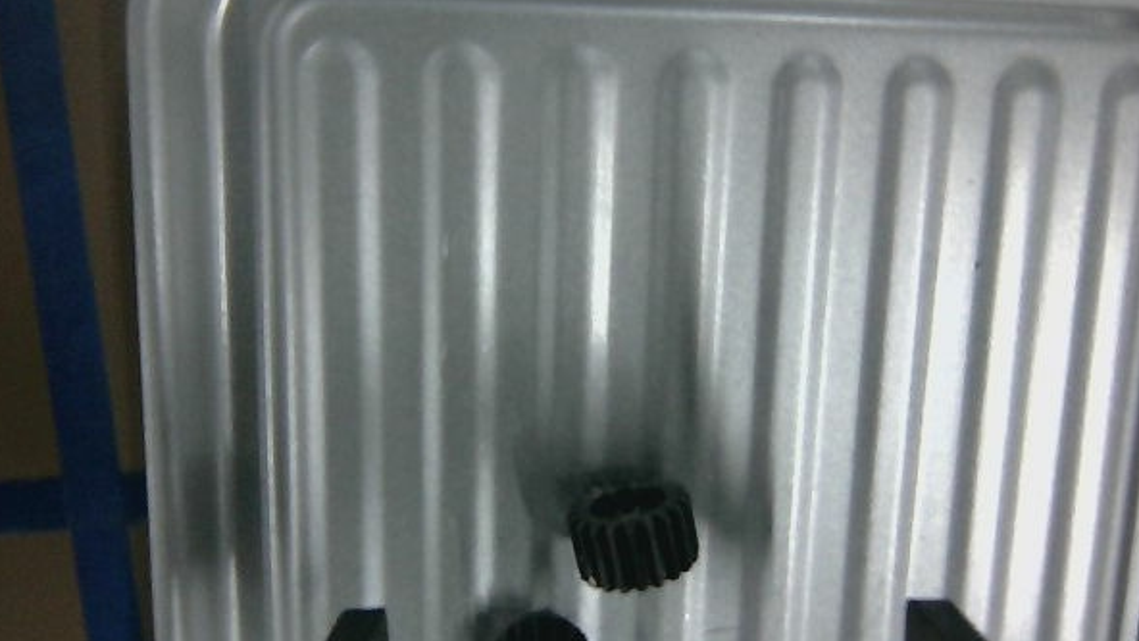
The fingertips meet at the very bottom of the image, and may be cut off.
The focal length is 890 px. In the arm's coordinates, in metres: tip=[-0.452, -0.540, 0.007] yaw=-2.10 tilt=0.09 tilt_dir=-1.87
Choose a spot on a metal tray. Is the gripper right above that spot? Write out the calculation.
Metal tray: pixel (1034, 228)
Spot straight below the gripper: (629, 594)
Offset right in the image ≈ 0.078 m
Offset up in the image ≈ 0.070 m
Image right, in the arm's axes = (cos(yaw), sin(yaw)) = (cos(-2.10), sin(-2.10)) = (-0.505, -0.863)
Image up, in the arm's axes = (-sin(yaw), cos(yaw)) = (0.863, -0.505)
Move = offset right × image right + offset up × image up = 0.078 × (-0.505, -0.863) + 0.070 × (0.863, -0.505) = (0.021, -0.103) m
New position = tip + move = (-0.452, -0.540) + (0.021, -0.103) = (-0.431, -0.643) m
Length of the move = √(0.021² + (-0.103)²) = 0.105 m
Lined up (within 0.02 m)? 0.105 ≥ 0.02, so no
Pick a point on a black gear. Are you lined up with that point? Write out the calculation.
Black gear: pixel (628, 534)
Spot straight below the gripper: (629, 594)
Offset right in the image ≈ -0.003 m
Offset up in the image ≈ 0.019 m
Image right, in the arm's axes = (cos(yaw), sin(yaw)) = (cos(-2.10), sin(-2.10)) = (-0.505, -0.863)
Image up, in the arm's axes = (-sin(yaw), cos(yaw)) = (0.863, -0.505)
Move = offset right × image right + offset up × image up = -0.003 × (-0.505, -0.863) + 0.019 × (0.863, -0.505) = (0.018, -0.007) m
New position = tip + move = (-0.452, -0.540) + (0.018, -0.007) = (-0.434, -0.547) m
Length of the move = √(0.018² + (-0.007)²) = 0.019 m
Lined up (within 0.02 m)? 0.019 < 0.02, so yes
